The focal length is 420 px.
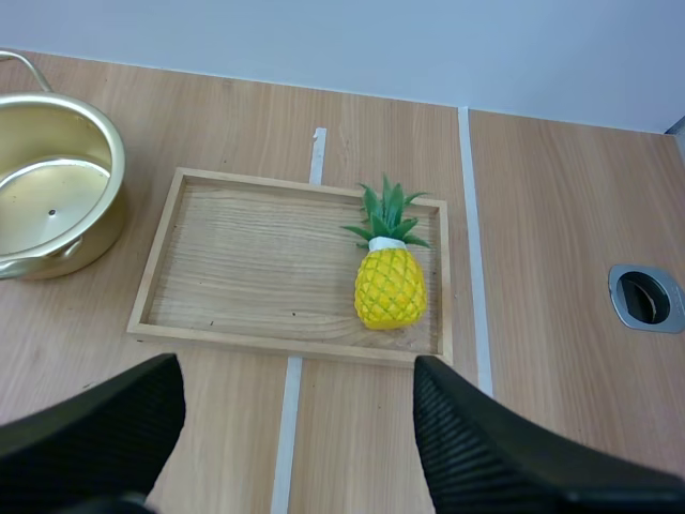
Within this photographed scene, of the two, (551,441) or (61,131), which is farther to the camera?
(61,131)

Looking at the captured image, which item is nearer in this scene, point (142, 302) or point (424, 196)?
point (142, 302)

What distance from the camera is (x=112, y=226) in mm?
351

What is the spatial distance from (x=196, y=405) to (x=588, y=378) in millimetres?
338

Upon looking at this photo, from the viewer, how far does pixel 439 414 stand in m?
0.093

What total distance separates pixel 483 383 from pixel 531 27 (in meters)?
0.337

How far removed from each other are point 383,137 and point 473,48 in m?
0.125

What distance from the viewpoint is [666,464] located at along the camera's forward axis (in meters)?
0.346

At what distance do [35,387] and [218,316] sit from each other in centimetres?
14.6

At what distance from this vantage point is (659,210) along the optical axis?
1.501 ft

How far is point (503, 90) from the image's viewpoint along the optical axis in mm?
463

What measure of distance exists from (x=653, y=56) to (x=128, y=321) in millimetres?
559

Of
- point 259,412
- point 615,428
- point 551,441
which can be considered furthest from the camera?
point 615,428

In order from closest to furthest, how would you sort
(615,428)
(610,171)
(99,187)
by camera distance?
1. (615,428)
2. (99,187)
3. (610,171)

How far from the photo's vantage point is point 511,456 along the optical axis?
63mm

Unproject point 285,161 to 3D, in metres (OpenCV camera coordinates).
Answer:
(-0.062, -0.104, 0.432)

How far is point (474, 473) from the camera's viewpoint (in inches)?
2.91

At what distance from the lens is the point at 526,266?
0.409 meters

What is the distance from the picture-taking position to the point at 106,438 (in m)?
0.081

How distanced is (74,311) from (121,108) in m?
0.225

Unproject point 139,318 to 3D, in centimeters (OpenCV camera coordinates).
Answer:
(-16.2, 4.5, 32.5)

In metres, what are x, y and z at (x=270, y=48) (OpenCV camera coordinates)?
(-0.079, -0.225, 0.436)

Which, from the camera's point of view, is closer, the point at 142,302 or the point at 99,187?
the point at 142,302
